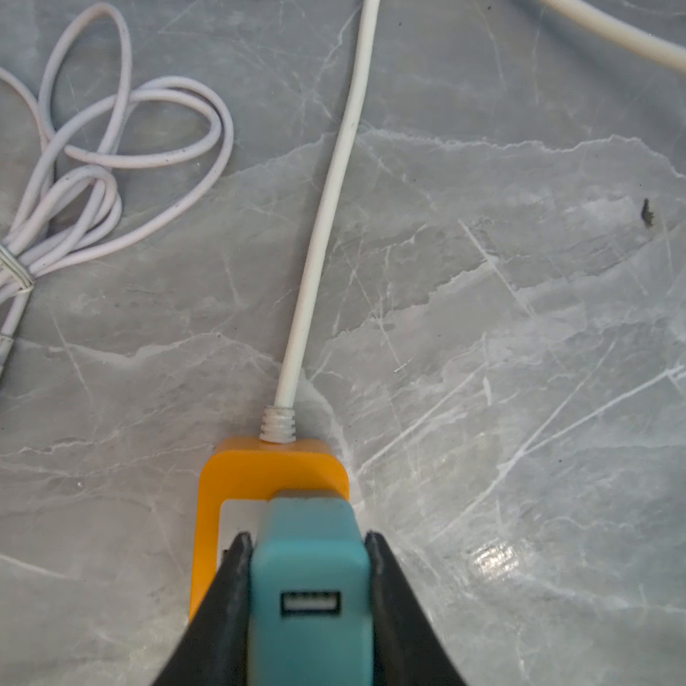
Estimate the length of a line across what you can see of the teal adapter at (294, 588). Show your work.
Actual size ≈ 2.4 cm
Opposite edges: (250, 588), (369, 588)
Size in the image = 369 − 250 = 119 px
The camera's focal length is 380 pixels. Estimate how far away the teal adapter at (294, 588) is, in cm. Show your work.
Distance = focal length × actual size / size in the image = 380 × 2.4 / 119 = 7.7 cm
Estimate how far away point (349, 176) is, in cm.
17.2
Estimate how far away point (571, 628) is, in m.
0.16
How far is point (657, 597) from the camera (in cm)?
16.3
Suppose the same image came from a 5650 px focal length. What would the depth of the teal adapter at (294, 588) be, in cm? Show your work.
Distance = focal length × actual size / size in the image = 5650 × 2.4 / 119 = 113.9 cm
